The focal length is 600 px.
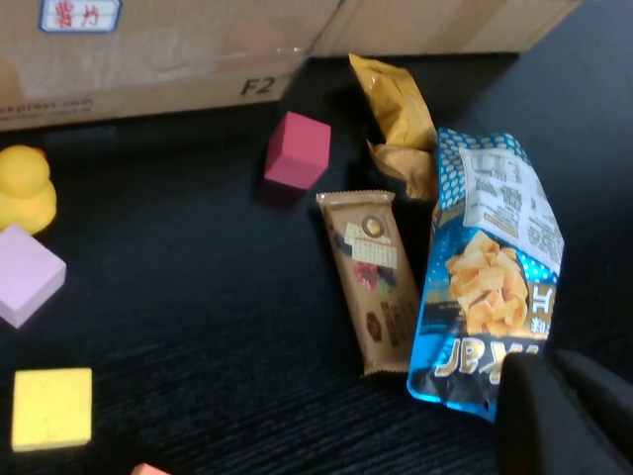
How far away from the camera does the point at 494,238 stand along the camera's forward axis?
42.2cm

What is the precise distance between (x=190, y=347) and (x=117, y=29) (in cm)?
19.0

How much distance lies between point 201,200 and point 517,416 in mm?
345

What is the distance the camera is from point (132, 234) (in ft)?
1.278

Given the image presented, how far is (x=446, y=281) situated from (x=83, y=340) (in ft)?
0.763

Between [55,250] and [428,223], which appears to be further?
[428,223]

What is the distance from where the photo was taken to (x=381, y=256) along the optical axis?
1.428 feet

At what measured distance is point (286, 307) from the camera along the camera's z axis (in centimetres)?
40.9

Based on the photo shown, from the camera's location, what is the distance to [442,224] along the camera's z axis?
43.5cm

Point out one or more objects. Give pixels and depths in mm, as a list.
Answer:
- blue bag (490,278): 407 mm
- brown bar (375,282): 423 mm
- yellow block (52,408): 302 mm

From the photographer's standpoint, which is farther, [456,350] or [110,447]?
[456,350]

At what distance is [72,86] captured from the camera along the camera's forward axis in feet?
1.195

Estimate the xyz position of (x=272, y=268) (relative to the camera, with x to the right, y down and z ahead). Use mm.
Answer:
(-29, 16, 417)

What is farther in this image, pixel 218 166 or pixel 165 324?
pixel 218 166

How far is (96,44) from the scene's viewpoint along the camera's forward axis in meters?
0.335

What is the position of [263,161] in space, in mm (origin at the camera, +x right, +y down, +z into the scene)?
(-38, -64, 454)

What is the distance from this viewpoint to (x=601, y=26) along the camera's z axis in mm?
725

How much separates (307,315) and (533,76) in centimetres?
39.1
